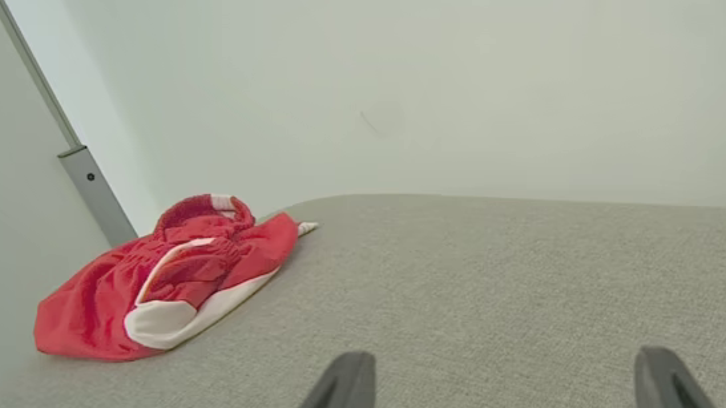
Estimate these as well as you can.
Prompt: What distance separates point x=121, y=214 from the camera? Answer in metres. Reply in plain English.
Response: Estimated at 1.184m.

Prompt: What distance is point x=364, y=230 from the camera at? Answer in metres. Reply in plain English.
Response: Approximately 0.515m.

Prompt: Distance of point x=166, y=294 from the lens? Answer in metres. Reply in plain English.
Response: 0.424m.

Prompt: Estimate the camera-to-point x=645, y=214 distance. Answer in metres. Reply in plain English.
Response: It's about 0.395m away.

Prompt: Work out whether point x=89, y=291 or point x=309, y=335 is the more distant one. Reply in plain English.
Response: Point x=89, y=291 is farther.

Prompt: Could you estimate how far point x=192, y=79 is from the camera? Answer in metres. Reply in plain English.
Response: About 1.016m from the camera.

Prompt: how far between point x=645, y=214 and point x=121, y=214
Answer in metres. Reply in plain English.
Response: My estimate is 0.966m.

